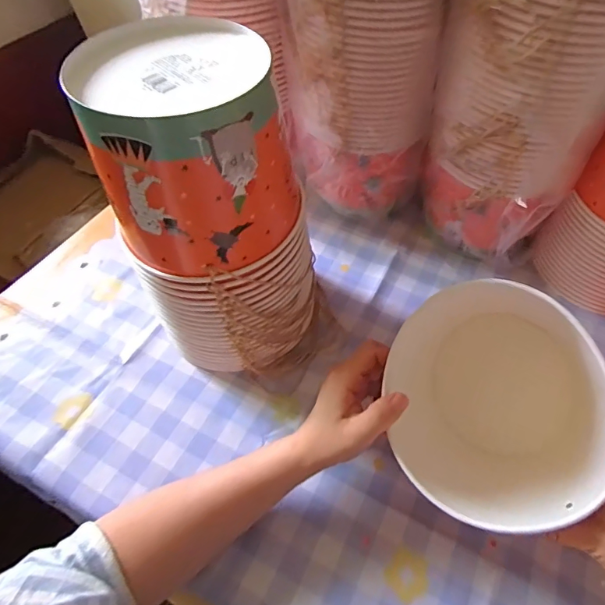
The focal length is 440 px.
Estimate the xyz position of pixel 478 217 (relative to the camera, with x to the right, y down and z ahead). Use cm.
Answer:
(20.4, -9.9, 47.8)

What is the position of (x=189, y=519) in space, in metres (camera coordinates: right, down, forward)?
(-0.081, 0.159, 0.374)

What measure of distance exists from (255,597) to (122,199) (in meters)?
0.33

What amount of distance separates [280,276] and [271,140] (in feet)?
0.42

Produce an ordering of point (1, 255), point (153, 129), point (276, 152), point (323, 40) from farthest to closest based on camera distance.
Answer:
point (1, 255) > point (323, 40) > point (276, 152) > point (153, 129)

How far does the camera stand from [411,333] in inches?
13.58

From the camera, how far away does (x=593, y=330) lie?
0.50 m

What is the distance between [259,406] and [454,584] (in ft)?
0.76

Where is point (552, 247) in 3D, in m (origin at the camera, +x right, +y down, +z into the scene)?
(0.303, -0.068, 0.494)

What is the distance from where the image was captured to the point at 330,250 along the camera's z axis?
585mm

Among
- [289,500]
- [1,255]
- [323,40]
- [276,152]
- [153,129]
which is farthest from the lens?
[1,255]

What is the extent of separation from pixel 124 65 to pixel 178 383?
313mm

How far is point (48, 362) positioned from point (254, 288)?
27.5 cm

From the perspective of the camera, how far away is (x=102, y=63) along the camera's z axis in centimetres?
30.6

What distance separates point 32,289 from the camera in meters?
0.58

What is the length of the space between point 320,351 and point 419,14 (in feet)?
1.16

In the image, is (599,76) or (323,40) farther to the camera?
(323,40)

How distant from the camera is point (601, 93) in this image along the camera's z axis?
310 mm

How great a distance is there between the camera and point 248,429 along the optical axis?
46.6 centimetres

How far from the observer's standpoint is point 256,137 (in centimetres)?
29.4

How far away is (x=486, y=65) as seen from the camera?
34.2 cm

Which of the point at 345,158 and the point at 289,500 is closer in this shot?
the point at 289,500

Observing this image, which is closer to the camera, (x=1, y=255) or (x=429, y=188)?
(x=429, y=188)
